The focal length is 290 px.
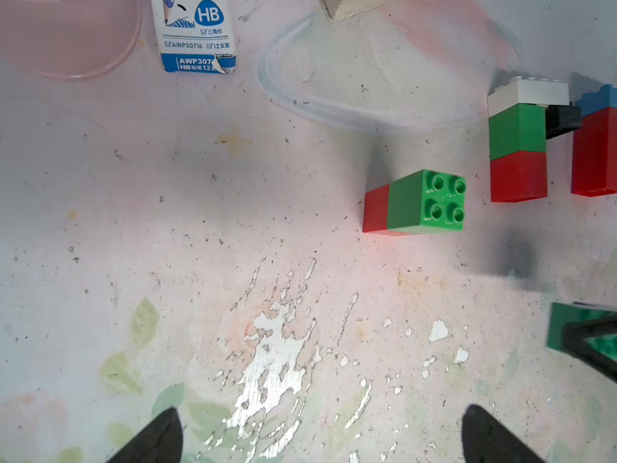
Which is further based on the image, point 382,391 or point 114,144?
point 382,391

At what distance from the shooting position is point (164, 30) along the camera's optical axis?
0.200 meters

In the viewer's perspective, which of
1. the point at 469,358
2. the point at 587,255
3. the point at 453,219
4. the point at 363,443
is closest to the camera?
the point at 453,219

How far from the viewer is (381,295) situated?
24.9 cm

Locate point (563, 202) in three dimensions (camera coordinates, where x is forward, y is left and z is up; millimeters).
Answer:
(309, -278, 29)

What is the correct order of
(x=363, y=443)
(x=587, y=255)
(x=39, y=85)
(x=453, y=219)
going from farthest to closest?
(x=587, y=255), (x=363, y=443), (x=39, y=85), (x=453, y=219)

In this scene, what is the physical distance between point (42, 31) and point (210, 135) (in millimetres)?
92

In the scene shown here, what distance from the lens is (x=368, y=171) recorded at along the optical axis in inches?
9.83

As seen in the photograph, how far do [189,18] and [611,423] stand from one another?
1.858ft

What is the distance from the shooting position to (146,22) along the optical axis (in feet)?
0.692

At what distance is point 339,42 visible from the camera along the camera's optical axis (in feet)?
0.808

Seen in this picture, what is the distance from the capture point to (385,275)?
250mm

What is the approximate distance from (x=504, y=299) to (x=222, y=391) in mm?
272

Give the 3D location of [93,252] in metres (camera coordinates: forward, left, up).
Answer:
(0.197, 0.139, -0.013)

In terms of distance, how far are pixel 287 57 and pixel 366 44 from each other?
0.071 m

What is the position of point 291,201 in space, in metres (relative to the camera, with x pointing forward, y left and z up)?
(0.232, 0.013, 0.021)

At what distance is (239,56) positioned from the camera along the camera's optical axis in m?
0.226

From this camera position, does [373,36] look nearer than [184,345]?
No

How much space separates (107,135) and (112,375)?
5.81 inches

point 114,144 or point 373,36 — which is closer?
point 114,144

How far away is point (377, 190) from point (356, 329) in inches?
4.26

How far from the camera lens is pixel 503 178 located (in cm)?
27.0

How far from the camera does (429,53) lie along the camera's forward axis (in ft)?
0.885
